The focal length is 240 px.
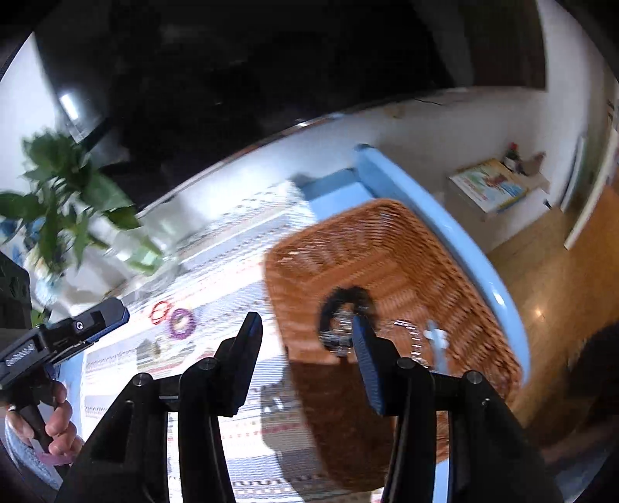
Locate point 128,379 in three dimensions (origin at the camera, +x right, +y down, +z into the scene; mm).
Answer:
(-354, 240, 320)

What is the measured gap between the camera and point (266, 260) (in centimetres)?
28.8

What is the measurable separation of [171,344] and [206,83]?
1.301ft

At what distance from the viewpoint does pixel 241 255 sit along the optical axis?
40.6 cm

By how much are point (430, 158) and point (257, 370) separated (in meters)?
0.57

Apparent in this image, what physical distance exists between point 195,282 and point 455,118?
0.67 metres

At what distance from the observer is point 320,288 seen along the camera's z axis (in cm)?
30.7

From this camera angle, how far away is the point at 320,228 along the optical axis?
11.52 inches

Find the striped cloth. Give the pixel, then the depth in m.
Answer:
[232, 271], 0.392 m

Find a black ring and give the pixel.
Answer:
(346, 306)

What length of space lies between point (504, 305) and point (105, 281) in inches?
32.13

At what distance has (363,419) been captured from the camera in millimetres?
199

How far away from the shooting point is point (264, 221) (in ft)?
1.44

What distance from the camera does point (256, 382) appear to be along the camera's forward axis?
0.27 m

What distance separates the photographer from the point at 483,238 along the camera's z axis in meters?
0.84

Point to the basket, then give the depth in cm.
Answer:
(391,248), 30.7 cm

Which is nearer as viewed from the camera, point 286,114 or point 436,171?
point 286,114

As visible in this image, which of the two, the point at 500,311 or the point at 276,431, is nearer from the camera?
the point at 500,311

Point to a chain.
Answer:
(413, 334)

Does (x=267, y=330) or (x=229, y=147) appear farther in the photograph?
(x=267, y=330)

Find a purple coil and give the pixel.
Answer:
(182, 323)

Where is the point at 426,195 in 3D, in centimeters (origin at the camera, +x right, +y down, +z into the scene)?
(14.3, -7.5, 25.8)

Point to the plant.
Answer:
(66, 209)
